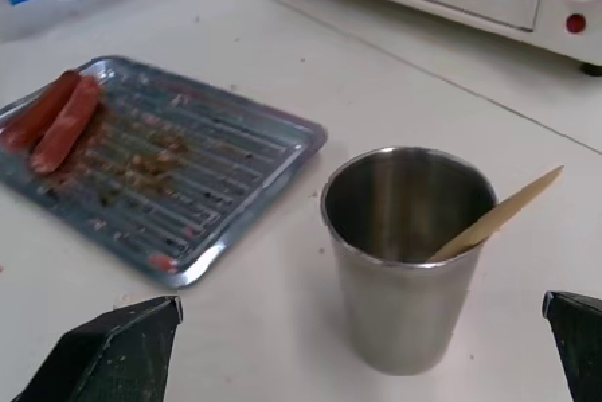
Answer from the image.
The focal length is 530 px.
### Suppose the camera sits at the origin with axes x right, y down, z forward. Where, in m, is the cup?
[0.023, -0.026, 0.217]

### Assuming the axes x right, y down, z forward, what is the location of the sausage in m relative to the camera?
[-0.181, -0.072, 0.329]

